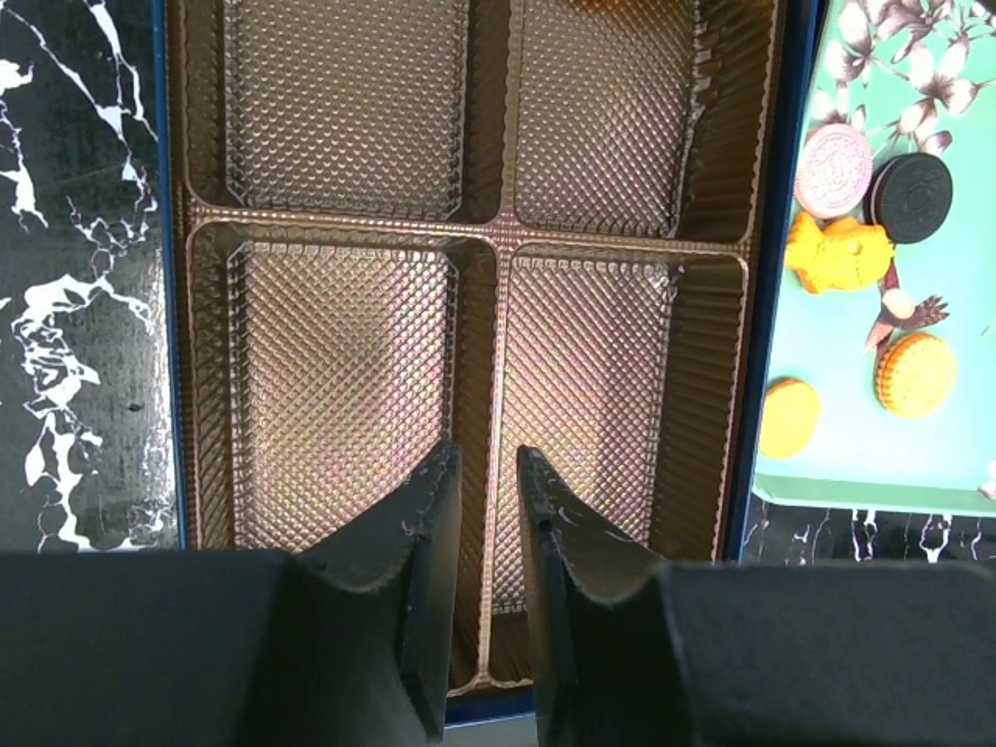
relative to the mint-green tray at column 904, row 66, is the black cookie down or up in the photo down
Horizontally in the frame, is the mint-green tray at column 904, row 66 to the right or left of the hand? right
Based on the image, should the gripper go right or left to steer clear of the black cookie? left
